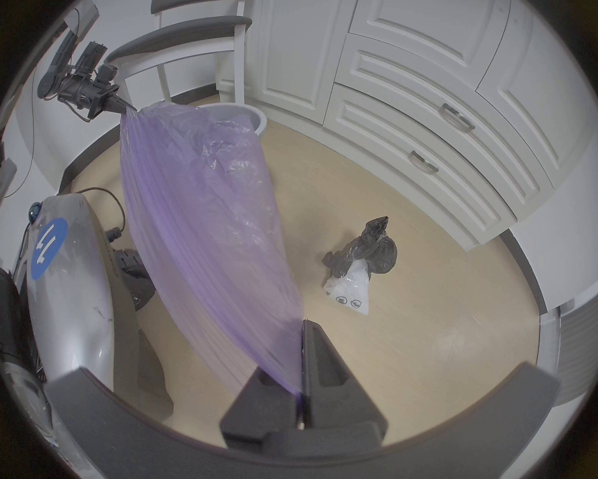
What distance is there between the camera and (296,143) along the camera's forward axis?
62.1cm

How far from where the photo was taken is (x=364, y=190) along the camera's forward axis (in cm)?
53.5

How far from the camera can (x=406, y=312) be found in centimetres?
34.9

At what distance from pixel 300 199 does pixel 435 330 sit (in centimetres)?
55.4

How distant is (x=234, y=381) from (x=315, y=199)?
499 mm

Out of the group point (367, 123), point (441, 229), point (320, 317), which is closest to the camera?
point (320, 317)

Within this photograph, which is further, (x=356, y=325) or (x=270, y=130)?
(x=270, y=130)

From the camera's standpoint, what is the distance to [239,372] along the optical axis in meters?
0.247

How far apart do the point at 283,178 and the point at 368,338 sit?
0.510 metres

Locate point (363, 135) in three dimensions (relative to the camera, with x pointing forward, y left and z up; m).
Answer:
(0.498, -0.236, 0.377)

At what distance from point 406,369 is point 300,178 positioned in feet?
2.054

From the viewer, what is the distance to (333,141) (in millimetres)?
600

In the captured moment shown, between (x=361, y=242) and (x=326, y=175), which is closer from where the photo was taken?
(x=361, y=242)

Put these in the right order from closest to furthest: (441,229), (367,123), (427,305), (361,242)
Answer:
(361,242) → (427,305) → (367,123) → (441,229)

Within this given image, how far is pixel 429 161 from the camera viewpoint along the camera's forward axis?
404 millimetres

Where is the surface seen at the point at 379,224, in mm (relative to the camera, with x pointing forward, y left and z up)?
(267, -144, 28)

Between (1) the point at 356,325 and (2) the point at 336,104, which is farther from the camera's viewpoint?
(2) the point at 336,104

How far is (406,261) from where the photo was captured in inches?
16.60

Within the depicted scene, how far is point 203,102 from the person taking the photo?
77.5cm

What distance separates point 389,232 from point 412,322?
0.267 meters

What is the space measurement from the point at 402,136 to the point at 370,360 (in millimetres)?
642

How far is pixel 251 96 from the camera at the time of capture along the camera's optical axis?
645 mm

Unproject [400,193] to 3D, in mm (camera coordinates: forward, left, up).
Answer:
(561, -404, 184)
